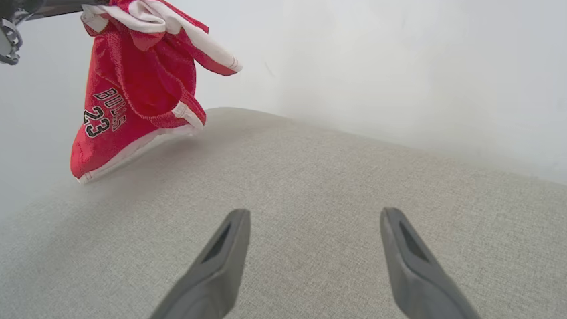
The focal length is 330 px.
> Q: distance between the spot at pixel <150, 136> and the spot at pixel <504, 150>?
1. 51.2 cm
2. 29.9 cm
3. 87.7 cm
1.
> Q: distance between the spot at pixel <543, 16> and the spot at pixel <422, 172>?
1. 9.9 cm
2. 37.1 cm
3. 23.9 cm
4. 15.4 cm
3.
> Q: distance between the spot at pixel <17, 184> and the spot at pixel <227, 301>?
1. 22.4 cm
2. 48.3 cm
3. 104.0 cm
3.
